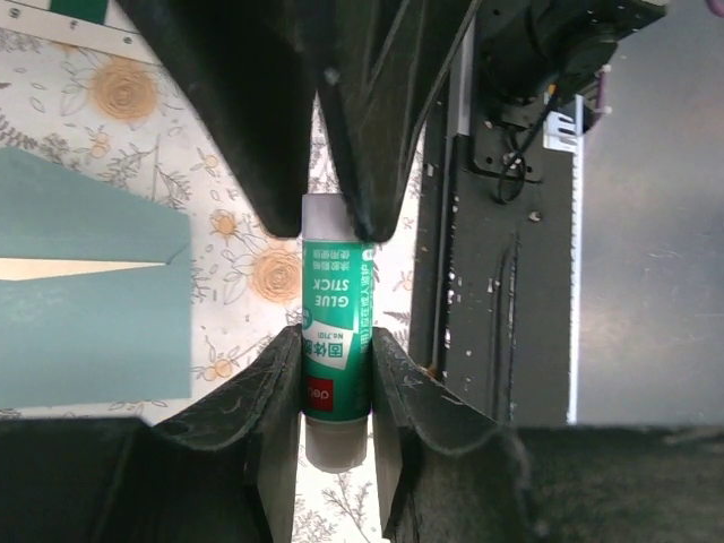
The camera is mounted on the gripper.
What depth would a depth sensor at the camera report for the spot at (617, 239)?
Roughly 46.3 cm from the viewpoint.
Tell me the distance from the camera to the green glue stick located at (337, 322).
Estimated at 12.5 cm.
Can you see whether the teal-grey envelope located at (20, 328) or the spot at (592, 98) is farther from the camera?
The spot at (592, 98) lies farther out.
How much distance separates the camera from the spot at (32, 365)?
Looks like 30.4 cm.
